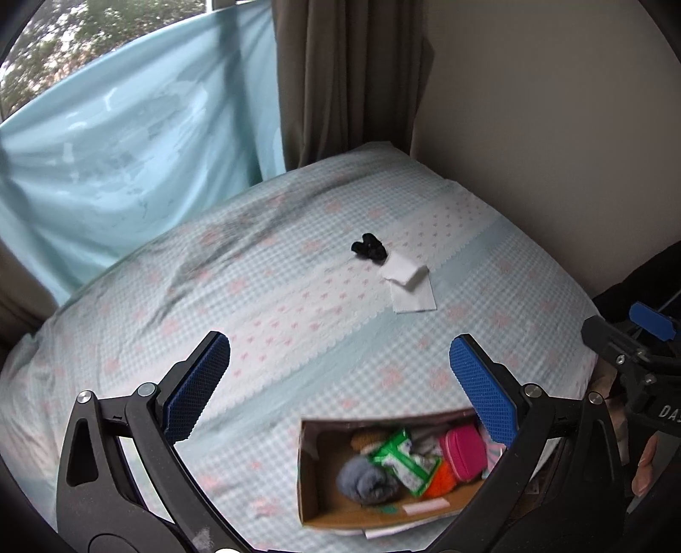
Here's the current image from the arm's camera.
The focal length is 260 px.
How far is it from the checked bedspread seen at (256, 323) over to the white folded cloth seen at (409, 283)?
about 34 centimetres
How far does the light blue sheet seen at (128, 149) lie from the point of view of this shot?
about 58 centimetres
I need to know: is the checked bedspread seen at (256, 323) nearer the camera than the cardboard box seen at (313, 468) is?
no
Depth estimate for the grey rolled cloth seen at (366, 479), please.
about 27 centimetres
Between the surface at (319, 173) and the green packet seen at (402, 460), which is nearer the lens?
the green packet seen at (402, 460)
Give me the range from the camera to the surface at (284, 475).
about 32 centimetres
